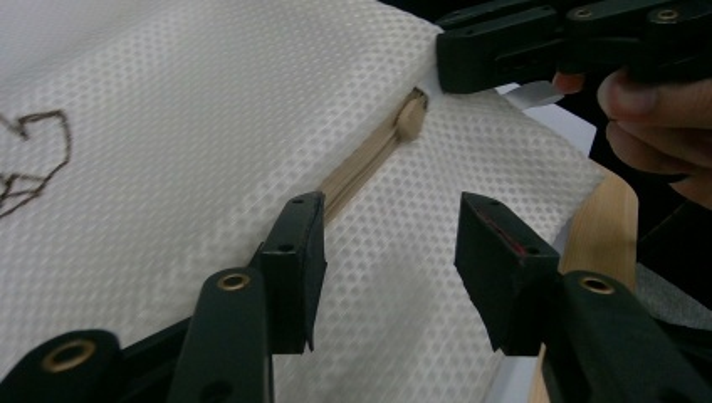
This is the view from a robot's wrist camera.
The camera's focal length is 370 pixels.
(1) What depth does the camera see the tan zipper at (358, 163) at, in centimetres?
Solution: 14.3
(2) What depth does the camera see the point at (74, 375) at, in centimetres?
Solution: 5.1
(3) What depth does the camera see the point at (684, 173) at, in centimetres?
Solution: 17.1
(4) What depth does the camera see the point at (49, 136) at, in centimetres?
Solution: 16.1
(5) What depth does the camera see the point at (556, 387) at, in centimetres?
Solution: 6.7
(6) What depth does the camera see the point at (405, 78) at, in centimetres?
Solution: 14.9
